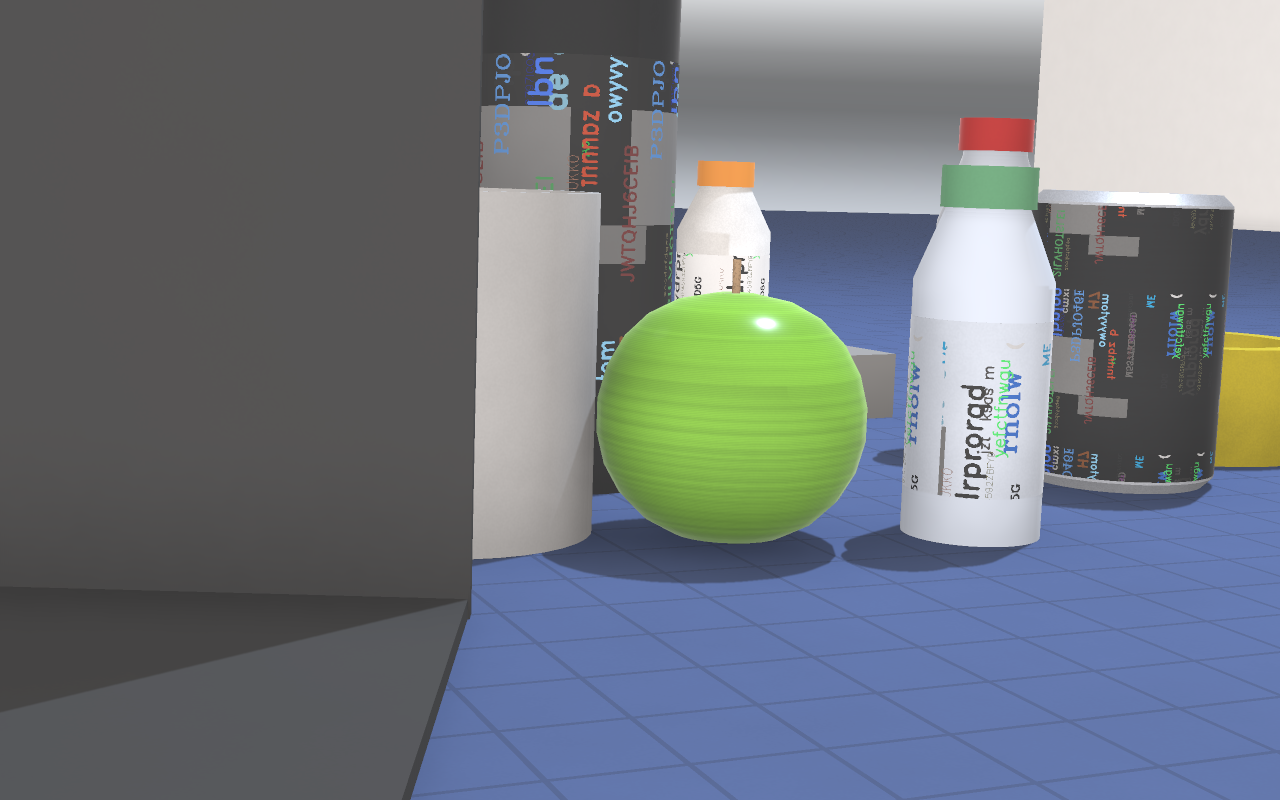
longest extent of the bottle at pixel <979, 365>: 11.6 centimetres.
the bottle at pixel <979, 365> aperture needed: 4.3 centimetres.
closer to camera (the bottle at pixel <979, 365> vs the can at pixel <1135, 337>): The bottle.
